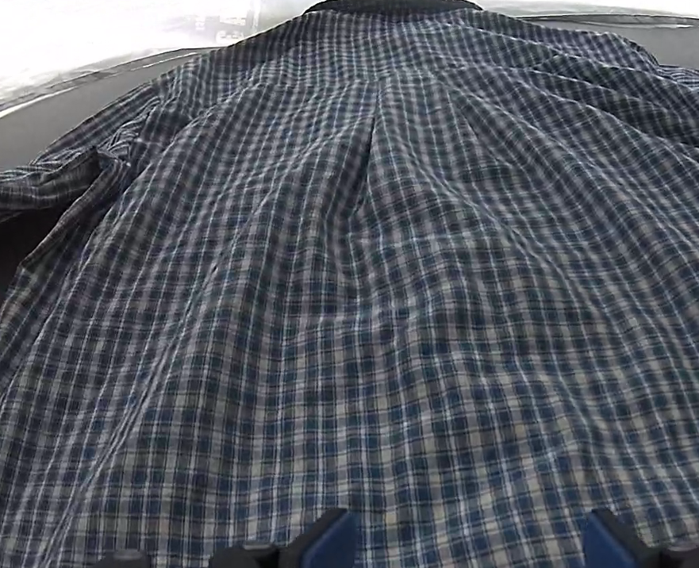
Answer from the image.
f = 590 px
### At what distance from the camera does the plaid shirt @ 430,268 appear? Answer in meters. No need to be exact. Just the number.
0.27

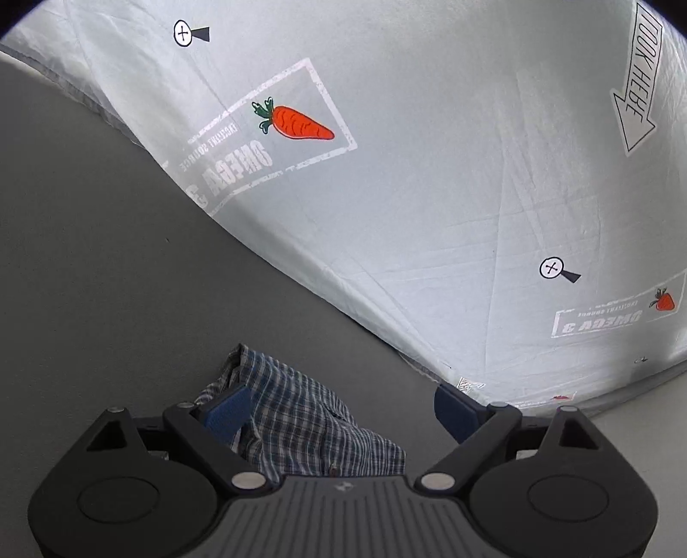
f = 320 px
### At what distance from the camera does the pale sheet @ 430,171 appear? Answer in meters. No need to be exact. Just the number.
0.25

